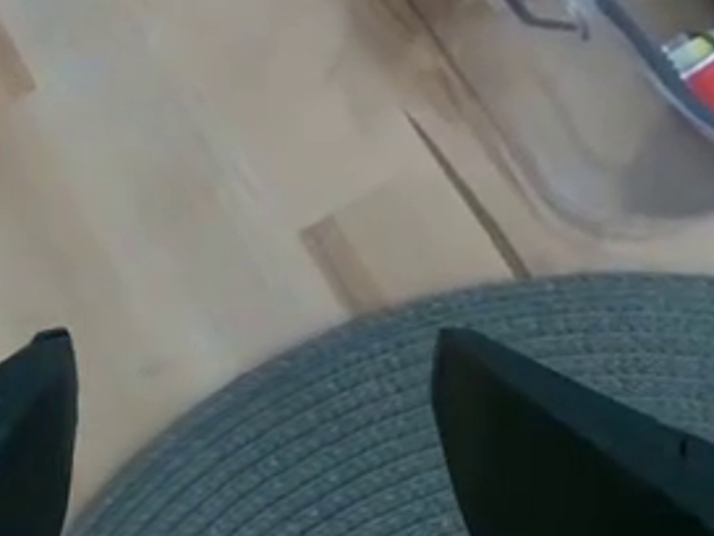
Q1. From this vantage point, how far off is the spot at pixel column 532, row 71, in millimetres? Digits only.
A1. 254

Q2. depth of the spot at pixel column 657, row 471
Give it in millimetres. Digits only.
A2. 75

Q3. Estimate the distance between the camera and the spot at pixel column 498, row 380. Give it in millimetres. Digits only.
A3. 93

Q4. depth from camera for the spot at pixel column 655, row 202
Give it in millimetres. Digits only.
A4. 248

